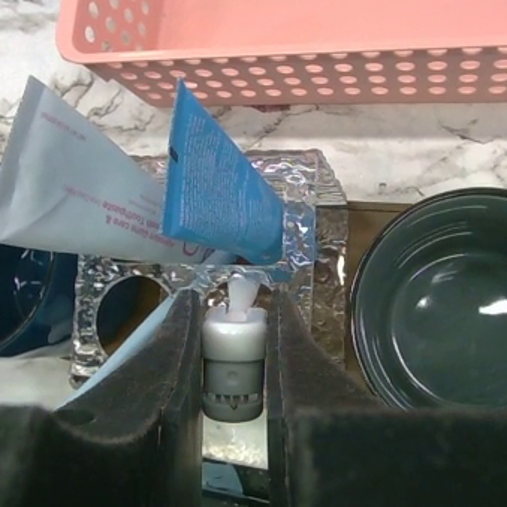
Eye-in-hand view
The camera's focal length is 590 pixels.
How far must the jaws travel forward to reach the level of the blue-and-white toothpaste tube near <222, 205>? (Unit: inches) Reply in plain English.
In the pointing direction, the distance still to close between the jaws and the blue-and-white toothpaste tube near <222, 205> is 1.7 inches.
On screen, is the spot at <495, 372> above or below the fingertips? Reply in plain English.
The spot at <495, 372> appears below the fingertips in the picture.
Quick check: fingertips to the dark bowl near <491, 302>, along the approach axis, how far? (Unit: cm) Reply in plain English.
For the fingertips to be even with the dark bowl near <491, 302>, the arm must advance 6.7 centimetres.
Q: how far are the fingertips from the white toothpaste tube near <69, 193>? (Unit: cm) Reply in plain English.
The gap between the jaw tips and the white toothpaste tube near <69, 193> is about 7.5 centimetres.
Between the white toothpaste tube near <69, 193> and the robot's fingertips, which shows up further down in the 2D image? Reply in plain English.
In the 2D image, the robot's fingertips appear further down.
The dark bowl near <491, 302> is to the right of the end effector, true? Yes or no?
Yes
